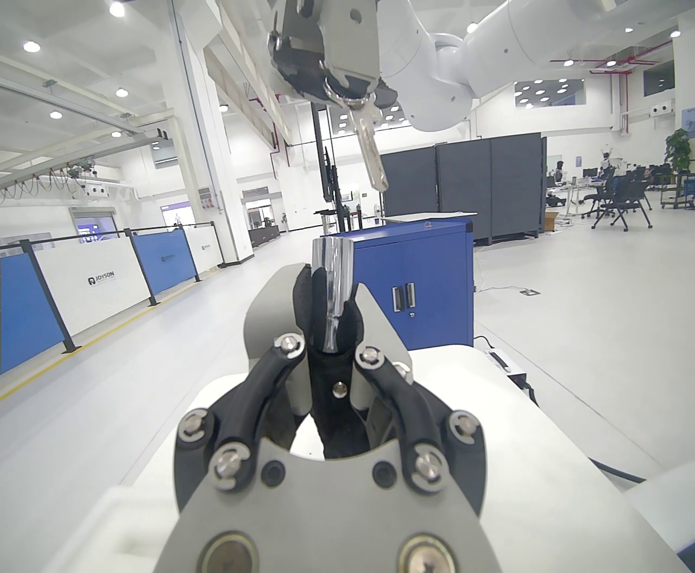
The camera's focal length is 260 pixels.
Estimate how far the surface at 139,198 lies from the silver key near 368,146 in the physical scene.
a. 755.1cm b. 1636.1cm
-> a
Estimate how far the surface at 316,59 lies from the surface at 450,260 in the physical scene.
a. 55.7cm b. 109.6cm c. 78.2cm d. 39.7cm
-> b
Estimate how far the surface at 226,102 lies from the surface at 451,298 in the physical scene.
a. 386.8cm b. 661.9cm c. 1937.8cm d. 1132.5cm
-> b
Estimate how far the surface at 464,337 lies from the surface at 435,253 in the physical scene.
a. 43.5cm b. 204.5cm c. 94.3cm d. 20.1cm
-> a
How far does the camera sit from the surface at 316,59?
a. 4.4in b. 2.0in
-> a
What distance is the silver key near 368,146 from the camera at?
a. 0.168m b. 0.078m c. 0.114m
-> c
